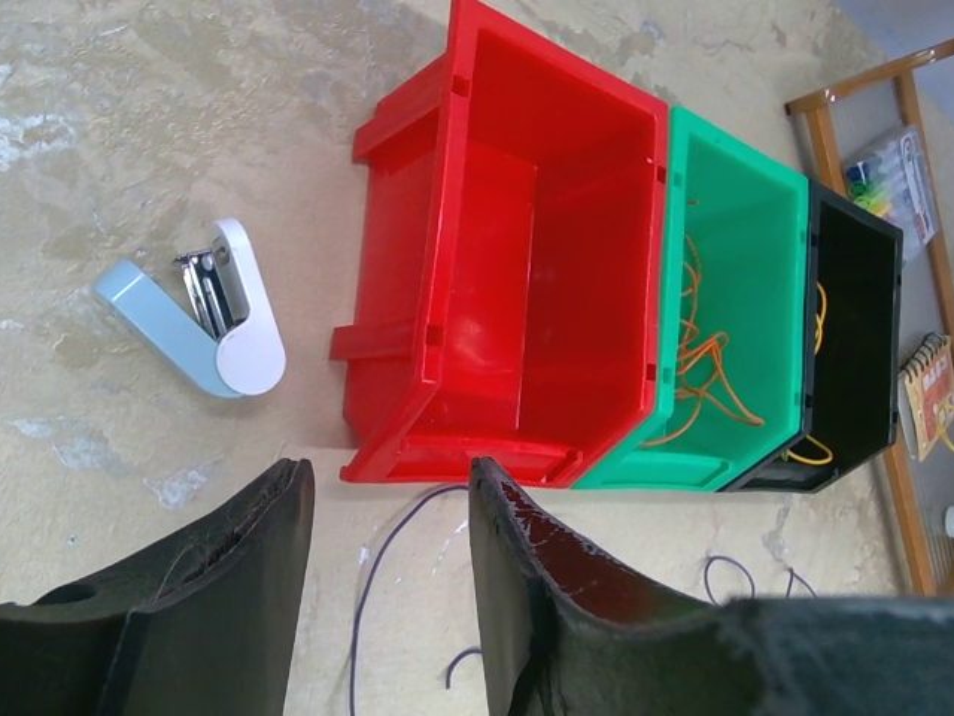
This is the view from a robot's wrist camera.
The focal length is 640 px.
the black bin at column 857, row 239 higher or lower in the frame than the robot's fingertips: higher
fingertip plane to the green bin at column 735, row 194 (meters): 0.23
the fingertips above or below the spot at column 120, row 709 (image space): above
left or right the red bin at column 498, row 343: right
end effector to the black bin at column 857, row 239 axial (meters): 0.25
